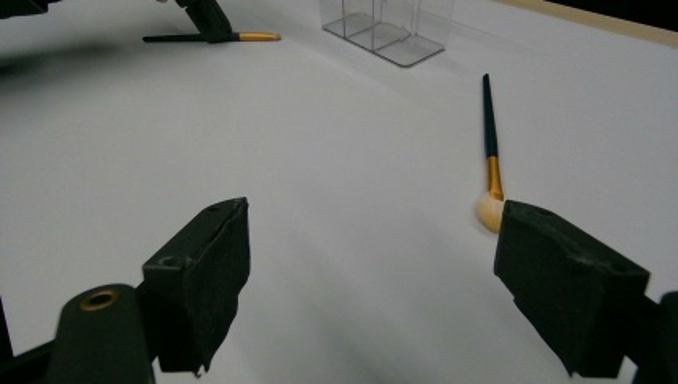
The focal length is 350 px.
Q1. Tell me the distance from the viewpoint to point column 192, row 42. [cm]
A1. That's 37.6 centimetres.

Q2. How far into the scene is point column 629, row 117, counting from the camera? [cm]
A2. Roughly 24.3 centimetres.

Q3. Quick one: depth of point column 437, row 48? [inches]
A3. I'd estimate 12.8 inches.

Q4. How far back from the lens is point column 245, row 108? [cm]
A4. About 28.3 centimetres.

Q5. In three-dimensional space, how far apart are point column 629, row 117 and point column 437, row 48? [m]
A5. Approximately 0.162 metres.

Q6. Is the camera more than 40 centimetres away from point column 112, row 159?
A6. No.

